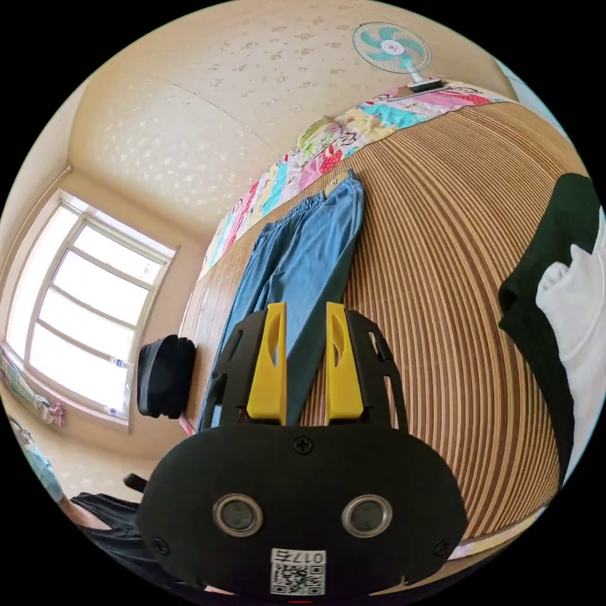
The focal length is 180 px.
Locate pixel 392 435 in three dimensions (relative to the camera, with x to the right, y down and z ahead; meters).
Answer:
(0.029, 0.041, 0.045)

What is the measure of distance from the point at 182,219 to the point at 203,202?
49.2 cm

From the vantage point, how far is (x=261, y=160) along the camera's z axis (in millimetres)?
1132

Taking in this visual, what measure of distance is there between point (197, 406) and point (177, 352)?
0.262m

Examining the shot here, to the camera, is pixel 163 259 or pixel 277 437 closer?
pixel 277 437

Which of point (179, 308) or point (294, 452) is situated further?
point (179, 308)

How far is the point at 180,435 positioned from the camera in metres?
1.344

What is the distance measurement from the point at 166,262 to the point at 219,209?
0.986 metres

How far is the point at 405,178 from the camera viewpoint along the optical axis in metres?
0.266

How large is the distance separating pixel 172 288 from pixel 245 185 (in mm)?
1381

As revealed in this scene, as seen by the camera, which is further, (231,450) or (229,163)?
(229,163)

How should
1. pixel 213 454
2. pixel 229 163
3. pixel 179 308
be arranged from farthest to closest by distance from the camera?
pixel 179 308 → pixel 229 163 → pixel 213 454

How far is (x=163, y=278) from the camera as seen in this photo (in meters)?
1.648

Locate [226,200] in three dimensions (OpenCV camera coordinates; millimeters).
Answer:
(-800, -1135, 1530)

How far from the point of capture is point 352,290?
28.0cm

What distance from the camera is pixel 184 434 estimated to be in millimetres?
1370

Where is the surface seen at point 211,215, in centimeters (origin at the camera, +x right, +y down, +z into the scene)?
(-107.1, -109.4, 172.1)

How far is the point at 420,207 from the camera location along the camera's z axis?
23.0 centimetres

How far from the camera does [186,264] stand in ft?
6.154

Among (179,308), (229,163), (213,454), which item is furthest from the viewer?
(179,308)

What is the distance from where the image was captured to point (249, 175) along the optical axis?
4.173 ft

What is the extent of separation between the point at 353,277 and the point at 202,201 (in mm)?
2073

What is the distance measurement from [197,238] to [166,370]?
81.67 inches
